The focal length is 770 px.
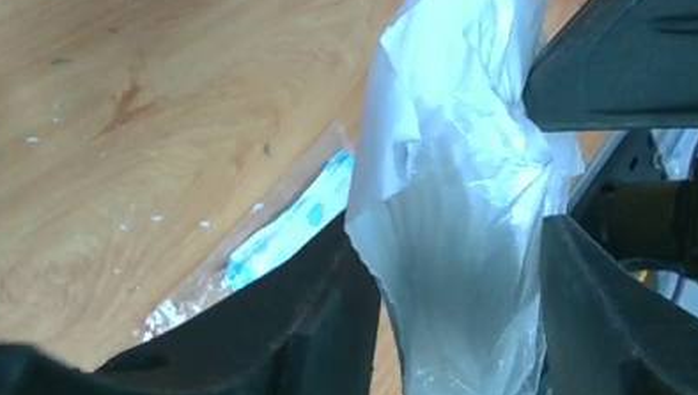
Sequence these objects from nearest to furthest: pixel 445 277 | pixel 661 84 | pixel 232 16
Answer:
pixel 445 277 < pixel 661 84 < pixel 232 16

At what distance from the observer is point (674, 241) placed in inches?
18.72

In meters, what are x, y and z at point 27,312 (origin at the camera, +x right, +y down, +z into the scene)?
(-0.107, 0.038, 0.280)

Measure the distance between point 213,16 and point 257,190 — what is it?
0.252 feet

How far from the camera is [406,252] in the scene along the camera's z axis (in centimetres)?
13.2

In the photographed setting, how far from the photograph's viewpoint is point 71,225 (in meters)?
0.290

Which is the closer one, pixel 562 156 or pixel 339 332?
pixel 339 332

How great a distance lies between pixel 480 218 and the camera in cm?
13.0

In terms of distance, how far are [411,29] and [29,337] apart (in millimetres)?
203

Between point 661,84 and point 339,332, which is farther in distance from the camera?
point 661,84

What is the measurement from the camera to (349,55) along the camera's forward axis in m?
0.383

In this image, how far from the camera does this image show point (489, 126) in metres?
0.134

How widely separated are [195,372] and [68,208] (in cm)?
23.4

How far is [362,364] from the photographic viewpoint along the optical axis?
4.92 inches

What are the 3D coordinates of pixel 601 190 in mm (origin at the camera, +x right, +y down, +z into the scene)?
(180, -5, 529)

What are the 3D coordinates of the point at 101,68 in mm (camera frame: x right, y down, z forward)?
(-91, -49, 300)

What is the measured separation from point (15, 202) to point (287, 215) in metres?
0.113

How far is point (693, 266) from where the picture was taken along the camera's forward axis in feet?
1.507

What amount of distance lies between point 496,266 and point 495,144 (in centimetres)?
2.1

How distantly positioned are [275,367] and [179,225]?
9.80 inches

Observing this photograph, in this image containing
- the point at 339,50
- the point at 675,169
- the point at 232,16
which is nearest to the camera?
the point at 232,16

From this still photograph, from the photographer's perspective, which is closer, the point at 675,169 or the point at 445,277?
the point at 445,277

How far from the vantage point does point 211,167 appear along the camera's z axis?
0.329 meters
